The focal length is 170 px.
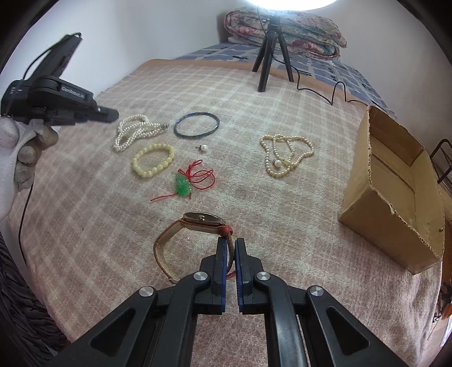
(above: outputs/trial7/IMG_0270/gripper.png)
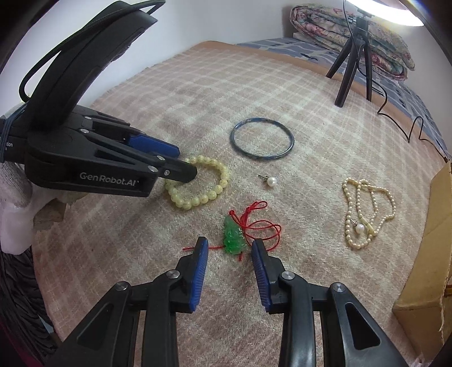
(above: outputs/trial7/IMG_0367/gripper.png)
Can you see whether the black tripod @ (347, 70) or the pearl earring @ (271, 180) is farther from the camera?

The black tripod.

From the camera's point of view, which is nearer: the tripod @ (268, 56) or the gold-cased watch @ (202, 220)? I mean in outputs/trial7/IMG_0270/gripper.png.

The gold-cased watch.

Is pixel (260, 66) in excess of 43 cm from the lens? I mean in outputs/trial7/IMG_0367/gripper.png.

No.

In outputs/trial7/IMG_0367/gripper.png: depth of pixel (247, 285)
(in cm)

11.4 cm.

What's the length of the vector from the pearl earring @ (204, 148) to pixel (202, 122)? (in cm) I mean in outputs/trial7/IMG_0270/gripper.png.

6.5 cm.

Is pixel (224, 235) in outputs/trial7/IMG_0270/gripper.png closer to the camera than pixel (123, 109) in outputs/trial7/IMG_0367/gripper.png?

Yes.

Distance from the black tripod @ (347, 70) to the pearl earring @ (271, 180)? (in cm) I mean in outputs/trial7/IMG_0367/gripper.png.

27.3 cm.

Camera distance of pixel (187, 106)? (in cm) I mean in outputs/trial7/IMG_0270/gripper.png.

28.1 cm.

